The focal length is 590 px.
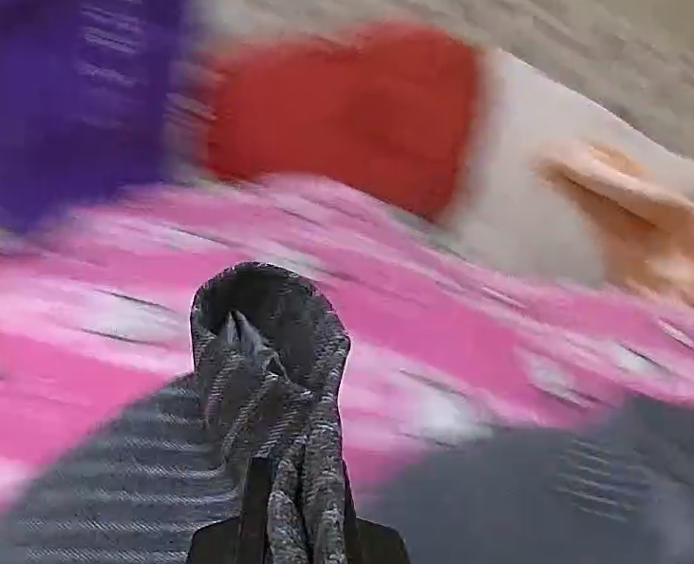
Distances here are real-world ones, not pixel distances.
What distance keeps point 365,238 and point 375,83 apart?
16.96 inches

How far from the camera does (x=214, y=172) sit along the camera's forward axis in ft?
2.597

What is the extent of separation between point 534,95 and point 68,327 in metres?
0.713

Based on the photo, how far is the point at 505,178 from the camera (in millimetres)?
778

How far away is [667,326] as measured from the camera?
50.2cm

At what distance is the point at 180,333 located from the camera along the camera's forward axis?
308mm

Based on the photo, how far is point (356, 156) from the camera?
75.9 cm

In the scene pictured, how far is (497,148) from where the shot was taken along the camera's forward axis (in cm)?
79.4

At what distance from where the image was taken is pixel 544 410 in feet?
1.086

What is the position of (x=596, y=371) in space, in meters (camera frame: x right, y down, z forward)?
(0.183, 0.061, 0.394)

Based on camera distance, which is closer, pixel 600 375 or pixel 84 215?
pixel 600 375

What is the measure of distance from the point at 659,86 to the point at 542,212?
37.2 centimetres

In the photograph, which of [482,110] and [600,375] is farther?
[482,110]

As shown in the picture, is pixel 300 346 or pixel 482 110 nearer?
pixel 300 346

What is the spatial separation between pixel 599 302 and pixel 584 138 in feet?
1.087

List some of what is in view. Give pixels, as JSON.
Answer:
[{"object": "grey jacket", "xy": [289, 384]}]

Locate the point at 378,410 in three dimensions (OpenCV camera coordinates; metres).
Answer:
(0.017, 0.066, 0.298)

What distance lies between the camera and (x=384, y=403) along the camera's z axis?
0.990 ft
